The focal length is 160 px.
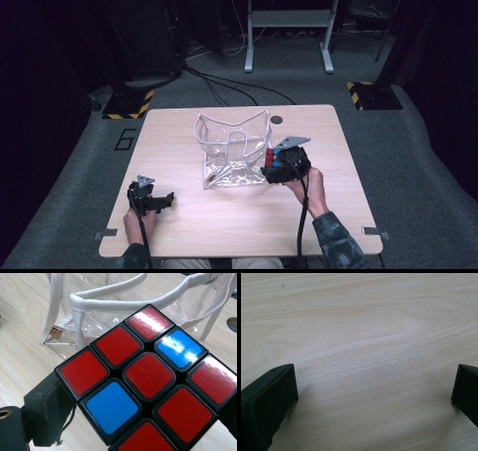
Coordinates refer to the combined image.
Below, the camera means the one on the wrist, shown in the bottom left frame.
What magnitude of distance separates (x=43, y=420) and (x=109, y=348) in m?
0.039

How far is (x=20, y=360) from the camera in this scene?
11.32 inches

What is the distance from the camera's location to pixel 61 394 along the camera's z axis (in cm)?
7.2

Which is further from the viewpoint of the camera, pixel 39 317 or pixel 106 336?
pixel 39 317

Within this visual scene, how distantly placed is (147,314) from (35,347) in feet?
0.941

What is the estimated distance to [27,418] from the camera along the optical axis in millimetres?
63

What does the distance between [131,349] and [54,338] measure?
28.3 cm

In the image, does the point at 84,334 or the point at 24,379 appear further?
the point at 84,334

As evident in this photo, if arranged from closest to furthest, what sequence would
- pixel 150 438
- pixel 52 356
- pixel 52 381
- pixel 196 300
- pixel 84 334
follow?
pixel 150 438
pixel 52 381
pixel 52 356
pixel 84 334
pixel 196 300

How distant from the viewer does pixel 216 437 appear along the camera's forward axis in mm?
220

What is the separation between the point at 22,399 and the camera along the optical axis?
252 millimetres

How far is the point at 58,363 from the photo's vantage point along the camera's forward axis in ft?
0.931

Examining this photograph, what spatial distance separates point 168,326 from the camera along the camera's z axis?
6.4 centimetres

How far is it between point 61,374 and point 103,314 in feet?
0.985

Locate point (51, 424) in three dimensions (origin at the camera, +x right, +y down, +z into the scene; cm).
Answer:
(-2.8, 2.6, 6.7)

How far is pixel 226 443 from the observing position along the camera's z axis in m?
0.217

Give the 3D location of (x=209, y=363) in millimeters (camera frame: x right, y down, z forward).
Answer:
(34, 0, 57)

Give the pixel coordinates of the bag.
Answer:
(92, 314)

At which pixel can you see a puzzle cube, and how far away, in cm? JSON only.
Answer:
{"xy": [147, 379], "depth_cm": 5.6}
